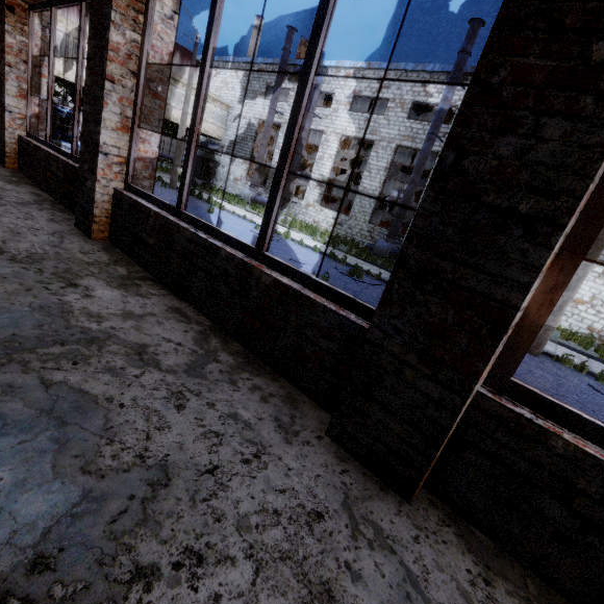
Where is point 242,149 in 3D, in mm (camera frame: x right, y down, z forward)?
(-5510, -13862, 30597)

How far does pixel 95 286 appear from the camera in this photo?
3057 mm

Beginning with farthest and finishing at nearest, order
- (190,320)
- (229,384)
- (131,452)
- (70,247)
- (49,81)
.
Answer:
(49,81), (70,247), (190,320), (229,384), (131,452)

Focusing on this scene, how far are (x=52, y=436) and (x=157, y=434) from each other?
1.49 ft

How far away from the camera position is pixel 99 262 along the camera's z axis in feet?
11.9

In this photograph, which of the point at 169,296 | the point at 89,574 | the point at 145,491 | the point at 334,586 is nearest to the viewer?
the point at 89,574

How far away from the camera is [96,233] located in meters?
4.25

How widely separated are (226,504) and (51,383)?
1.19 metres

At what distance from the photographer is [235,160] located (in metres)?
31.2

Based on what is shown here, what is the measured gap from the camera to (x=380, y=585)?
1348mm

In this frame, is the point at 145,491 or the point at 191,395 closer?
the point at 145,491

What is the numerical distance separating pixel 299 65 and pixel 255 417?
99.8ft

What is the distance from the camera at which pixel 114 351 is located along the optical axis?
88.5 inches

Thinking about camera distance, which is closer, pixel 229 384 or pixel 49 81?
pixel 229 384

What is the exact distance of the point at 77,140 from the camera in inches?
205

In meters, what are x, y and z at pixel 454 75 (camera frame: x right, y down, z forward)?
(8.16, -12.16, 18.34)

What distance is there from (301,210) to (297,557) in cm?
2680

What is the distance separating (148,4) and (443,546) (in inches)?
211

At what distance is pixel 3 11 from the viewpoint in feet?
19.5

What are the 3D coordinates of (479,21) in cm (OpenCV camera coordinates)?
(905, -1436, 1757)

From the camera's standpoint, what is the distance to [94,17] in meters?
3.76

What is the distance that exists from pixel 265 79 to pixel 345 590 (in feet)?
111
